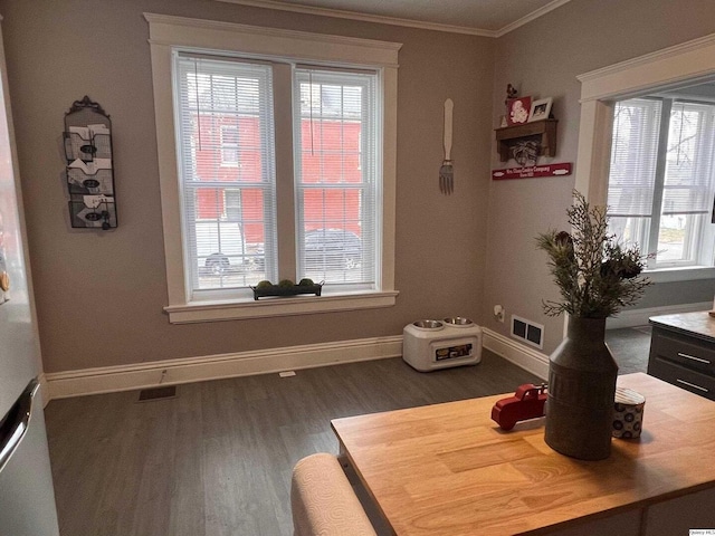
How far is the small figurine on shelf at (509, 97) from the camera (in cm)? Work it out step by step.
Endpoints: (512, 84), (505, 125)
Real size ~ 33.6 cm
Apparent size = sqrt((512 - 505)**2 + (125 - 84)**2) = 42 px
Focal length ~ 450 px
Distance from the camera = focal length * real size / apparent size = 450 * 33.6 / 42 = 360.0 cm
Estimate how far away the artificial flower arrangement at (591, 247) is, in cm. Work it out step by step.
Endpoints: (577, 191), (577, 317)
Real size ~ 28.7 cm
Apparent size = 317 - 191 = 126 px
Distance from the camera = focal length * real size / apparent size = 450 * 28.7 / 126 = 102.5 cm
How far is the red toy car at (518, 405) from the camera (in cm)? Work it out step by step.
Endpoints: (491, 418), (547, 394)
Real size ~ 17.0 cm
Apparent size = sqrt((547 - 491)**2 + (418 - 394)**2) = 61 px
Distance from the camera = focal length * real size / apparent size = 450 * 17.0 / 61 = 125.4 cm
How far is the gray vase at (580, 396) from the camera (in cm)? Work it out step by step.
Endpoints: (588, 317), (575, 458)
Real size ~ 33.2 cm
Apparent size = sqrt((588 - 575)**2 + (458 - 317)**2) = 142 px
Distance from the camera = focal length * real size / apparent size = 450 * 33.2 / 142 = 105.2 cm
